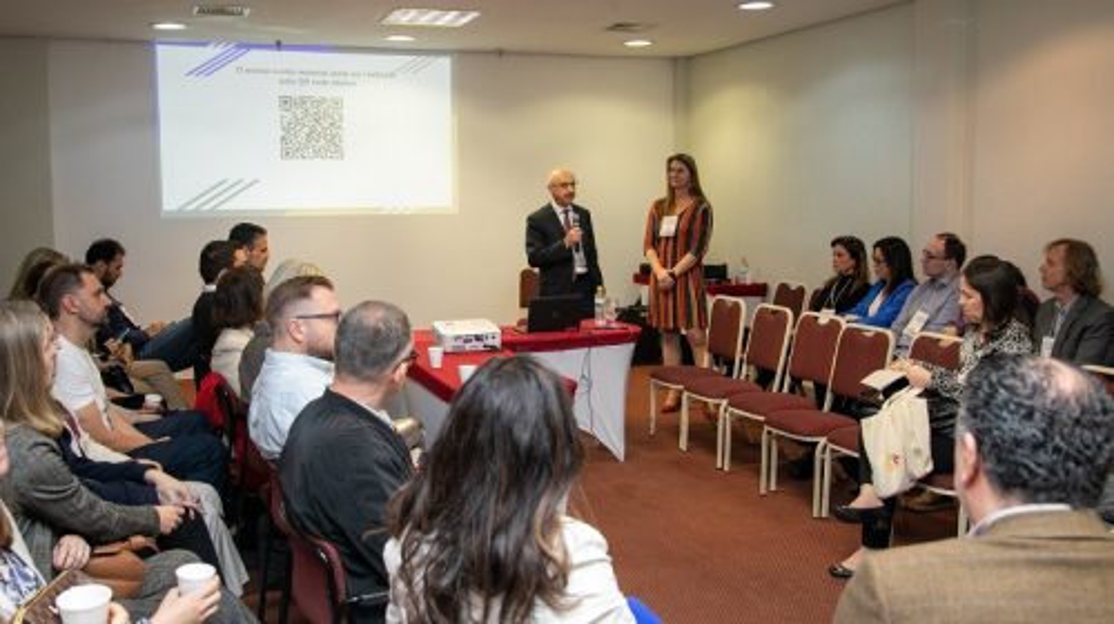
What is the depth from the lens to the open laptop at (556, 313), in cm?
543.4
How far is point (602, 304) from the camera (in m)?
5.78
